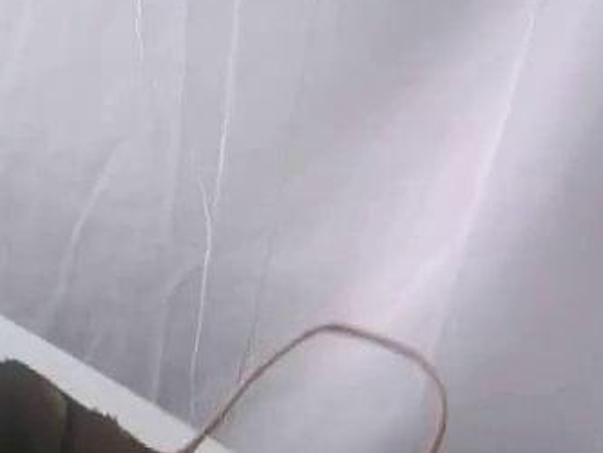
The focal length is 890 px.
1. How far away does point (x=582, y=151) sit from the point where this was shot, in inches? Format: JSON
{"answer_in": 21}
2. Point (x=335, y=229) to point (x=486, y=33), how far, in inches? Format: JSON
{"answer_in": 7}
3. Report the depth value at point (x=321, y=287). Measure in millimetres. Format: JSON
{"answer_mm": 704}
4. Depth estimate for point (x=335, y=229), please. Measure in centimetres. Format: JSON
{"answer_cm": 68}
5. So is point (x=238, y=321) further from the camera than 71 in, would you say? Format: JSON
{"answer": false}
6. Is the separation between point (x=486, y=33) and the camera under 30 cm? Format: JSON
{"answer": false}
